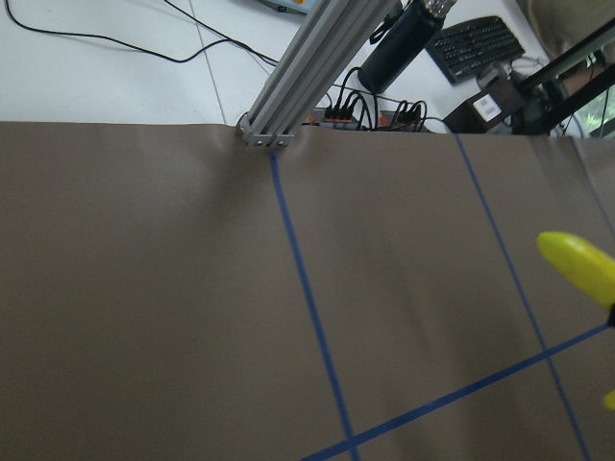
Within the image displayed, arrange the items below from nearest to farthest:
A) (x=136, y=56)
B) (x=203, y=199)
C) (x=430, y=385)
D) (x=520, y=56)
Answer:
(x=203, y=199)
(x=430, y=385)
(x=136, y=56)
(x=520, y=56)

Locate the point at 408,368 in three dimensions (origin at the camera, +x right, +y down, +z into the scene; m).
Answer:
(0.127, 0.170, 0.557)

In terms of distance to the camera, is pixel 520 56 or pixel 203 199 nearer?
pixel 203 199

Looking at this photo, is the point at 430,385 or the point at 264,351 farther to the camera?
the point at 430,385

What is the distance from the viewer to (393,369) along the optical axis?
54.5 cm

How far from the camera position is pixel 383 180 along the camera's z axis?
674 mm

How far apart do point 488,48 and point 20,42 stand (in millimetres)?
1112

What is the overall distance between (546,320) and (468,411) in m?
0.255

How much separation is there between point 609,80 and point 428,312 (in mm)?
851

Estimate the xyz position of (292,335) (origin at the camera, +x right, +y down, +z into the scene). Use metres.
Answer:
(-0.017, 0.115, 0.498)

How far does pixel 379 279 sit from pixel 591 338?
45.4 centimetres

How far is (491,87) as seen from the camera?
1.030 meters

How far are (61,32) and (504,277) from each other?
0.761 meters

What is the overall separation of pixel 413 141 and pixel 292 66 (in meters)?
0.347

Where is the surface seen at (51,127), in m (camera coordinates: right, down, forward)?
(-0.264, -0.109, 0.459)

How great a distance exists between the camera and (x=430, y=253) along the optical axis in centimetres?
66.1

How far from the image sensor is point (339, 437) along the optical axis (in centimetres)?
47.7

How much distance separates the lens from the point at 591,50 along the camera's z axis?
90.2 centimetres

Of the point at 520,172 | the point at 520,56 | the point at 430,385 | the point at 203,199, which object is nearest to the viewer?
the point at 203,199

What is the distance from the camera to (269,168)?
575 mm

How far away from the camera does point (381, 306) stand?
0.574m

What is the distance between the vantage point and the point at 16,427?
0.350 meters

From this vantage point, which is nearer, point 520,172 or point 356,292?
point 356,292
